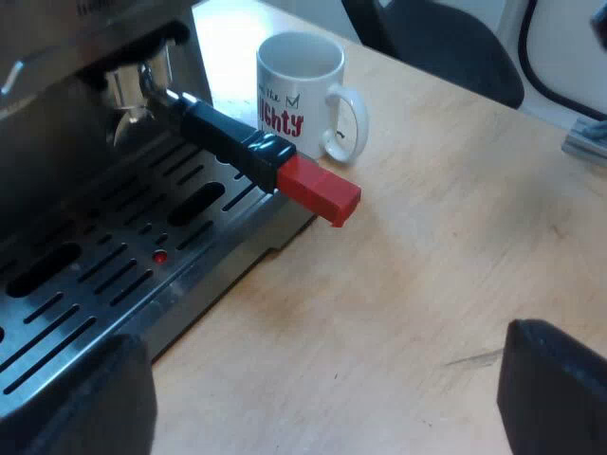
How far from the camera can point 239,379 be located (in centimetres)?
41.1

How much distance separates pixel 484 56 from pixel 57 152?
35.99 inches

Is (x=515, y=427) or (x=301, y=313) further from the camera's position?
(x=301, y=313)

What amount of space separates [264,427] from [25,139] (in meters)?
0.248

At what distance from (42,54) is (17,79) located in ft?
0.048

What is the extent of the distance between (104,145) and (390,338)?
26.4cm

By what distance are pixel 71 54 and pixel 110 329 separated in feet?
0.599

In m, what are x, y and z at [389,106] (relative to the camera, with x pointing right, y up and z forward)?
(0.086, 0.150, 0.639)

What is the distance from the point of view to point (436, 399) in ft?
1.349

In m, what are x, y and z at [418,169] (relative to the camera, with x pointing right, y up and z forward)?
(0.107, 0.073, 0.573)

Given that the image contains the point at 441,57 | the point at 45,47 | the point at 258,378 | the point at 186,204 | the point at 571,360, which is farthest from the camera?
the point at 441,57

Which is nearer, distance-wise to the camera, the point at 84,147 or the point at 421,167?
the point at 84,147

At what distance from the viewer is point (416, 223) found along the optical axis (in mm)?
524

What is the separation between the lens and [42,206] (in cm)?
41.9

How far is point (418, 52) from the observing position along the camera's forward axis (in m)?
1.095

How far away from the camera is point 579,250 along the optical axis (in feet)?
1.685

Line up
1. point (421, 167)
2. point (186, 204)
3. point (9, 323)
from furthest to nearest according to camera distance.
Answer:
point (421, 167) > point (186, 204) > point (9, 323)

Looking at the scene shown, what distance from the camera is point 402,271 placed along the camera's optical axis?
1.596 ft

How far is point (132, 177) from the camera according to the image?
458 millimetres

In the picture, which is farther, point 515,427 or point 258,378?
point 258,378

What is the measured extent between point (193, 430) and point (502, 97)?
848mm

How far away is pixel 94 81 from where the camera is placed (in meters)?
0.333

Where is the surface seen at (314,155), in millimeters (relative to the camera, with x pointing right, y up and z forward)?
(3, 85, 567)
